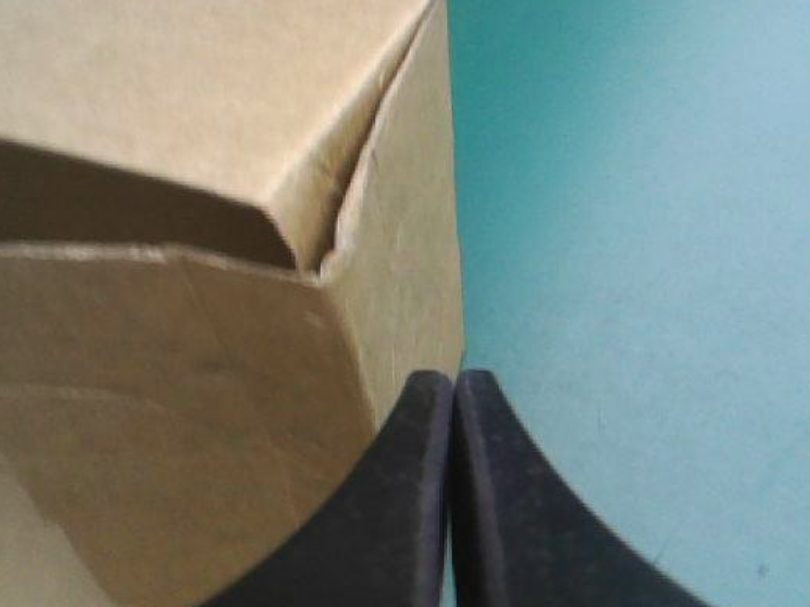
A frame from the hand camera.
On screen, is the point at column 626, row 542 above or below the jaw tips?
The point at column 626, row 542 appears below the jaw tips in the picture.
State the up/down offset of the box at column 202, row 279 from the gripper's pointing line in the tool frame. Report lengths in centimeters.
About 1.0 centimeters up.
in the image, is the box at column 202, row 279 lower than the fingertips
No.
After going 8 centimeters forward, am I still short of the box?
no
